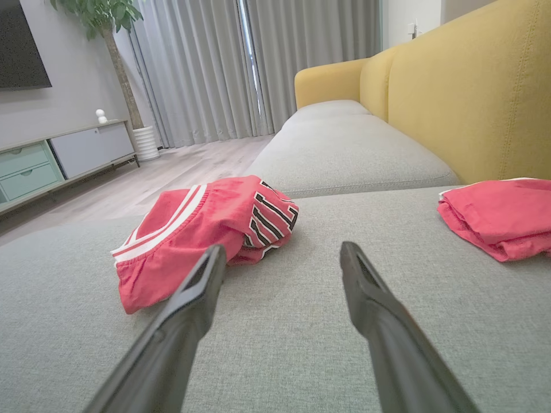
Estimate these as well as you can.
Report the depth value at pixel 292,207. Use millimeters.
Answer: Close to 319 millimeters.
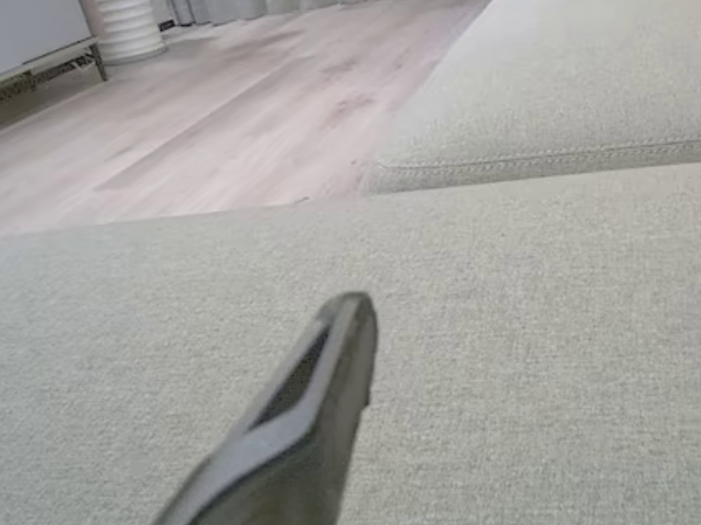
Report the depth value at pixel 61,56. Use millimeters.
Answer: Close to 3058 millimeters.
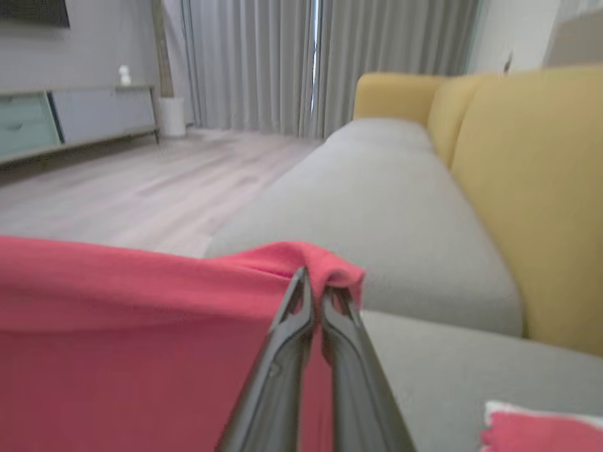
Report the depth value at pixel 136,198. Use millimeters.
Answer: Close to 1677 millimeters.
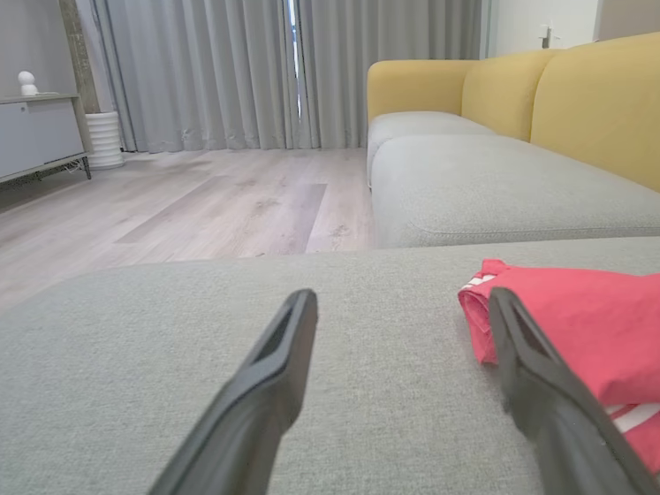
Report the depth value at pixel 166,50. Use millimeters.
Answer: Close to 3640 millimeters.
